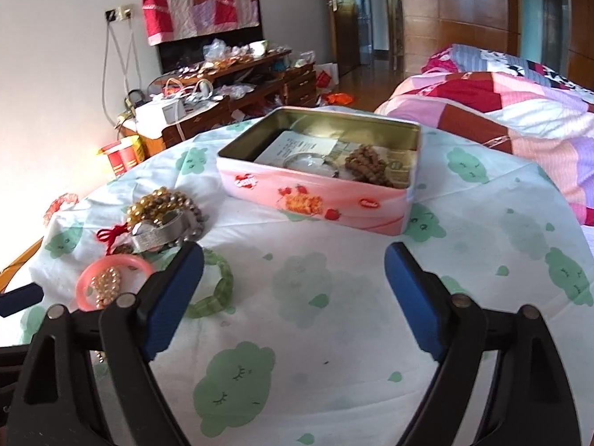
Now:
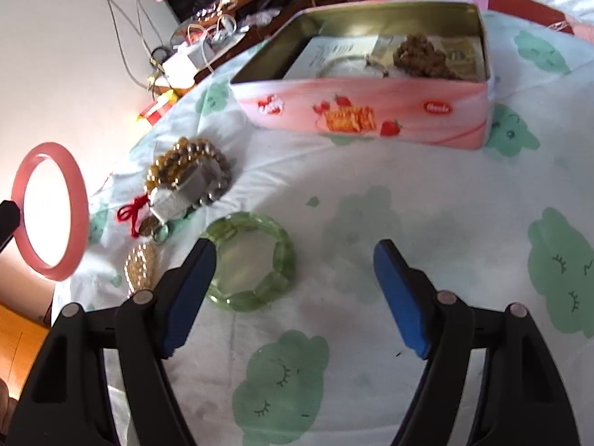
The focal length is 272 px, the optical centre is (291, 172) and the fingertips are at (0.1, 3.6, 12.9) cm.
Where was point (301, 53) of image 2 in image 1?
[273, 142]
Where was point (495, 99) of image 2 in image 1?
[413, 201]
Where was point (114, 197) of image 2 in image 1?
[91, 219]
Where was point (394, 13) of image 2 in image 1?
[353, 123]
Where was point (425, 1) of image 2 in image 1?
[380, 118]
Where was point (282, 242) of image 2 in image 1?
[241, 281]
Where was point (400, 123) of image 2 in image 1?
[340, 211]
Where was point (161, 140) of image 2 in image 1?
[141, 183]
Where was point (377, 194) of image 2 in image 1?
[317, 258]
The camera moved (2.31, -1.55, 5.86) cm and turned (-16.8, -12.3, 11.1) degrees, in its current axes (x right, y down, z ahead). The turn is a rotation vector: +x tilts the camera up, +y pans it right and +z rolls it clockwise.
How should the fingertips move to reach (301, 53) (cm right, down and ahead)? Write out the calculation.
Match in image 1: (273, 142)
Lens distortion: small
Without the rotation = (273, 142) rotated by (16.8, 12.3, -11.1) degrees = (318, 54)
Disparity in x = 318 - 301 = 17 px
Pixels from centre = 318 - 291 = 27 px
Depth = (focal length · move right - pixels from centre · move ahead) / disparity = (272 · 2.31 - 27 · 5.86) / 17 = (628.32 - 158.22) / 17 = 470.1 / 17 = 27.7 cm
Right of the camera ≈ 1.2 cm
Down from the camera ≈ -12.9 cm
From the fingertips = (right, down, depth) - fingertips = (1.2, -12.9, 27.7) - (0.1, 3.6, 12.9) = (1.1, -16.5, 14.8) cm
If I closed now, would that point be between the fingertips? no
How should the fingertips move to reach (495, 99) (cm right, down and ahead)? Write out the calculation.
Match in image 1: (413, 201)
Lens distortion: too large to triangulate
Depth by eye ≈ 15.4 cm
Right of the camera ≈ 15.2 cm
Down from the camera ≈ -5.4 cm
From the fingertips = (right, down, depth) - fingertips = (15.2, -5.4, 15.4) - (0.1, 3.6, 12.9) = (15.1, -9.0, 2.5) cm
If I closed now, would that point be between the fingertips? no
